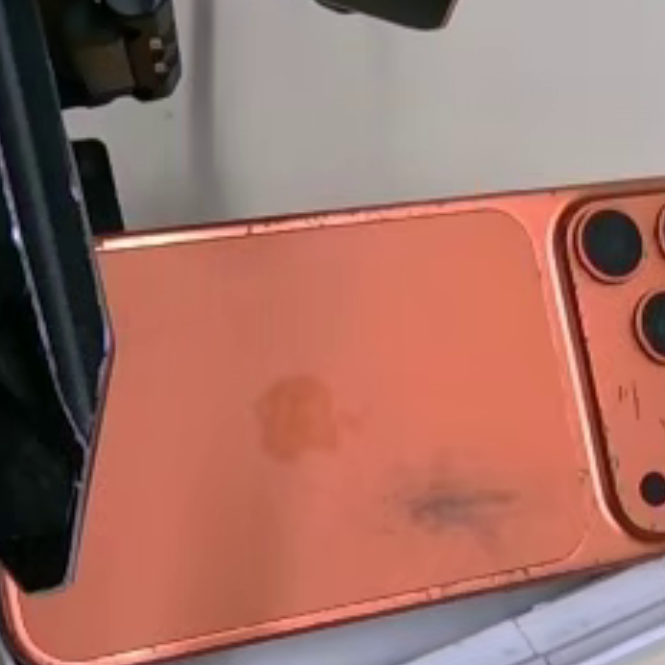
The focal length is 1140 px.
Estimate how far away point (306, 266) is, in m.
0.22
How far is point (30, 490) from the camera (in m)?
0.13
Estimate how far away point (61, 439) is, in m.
0.13
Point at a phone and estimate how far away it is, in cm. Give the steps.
Location: (390, 410)
Opposite edges: (321, 216), (404, 608)
Size in pixels = sqrt((404 - 321)^2 + (608 - 216)^2) = 401 px
Physical size: about 7.7 cm
Distance from the camera = focal length * physical size / size in pixels = 1140 * 7.7 / 401 = 21.9 cm
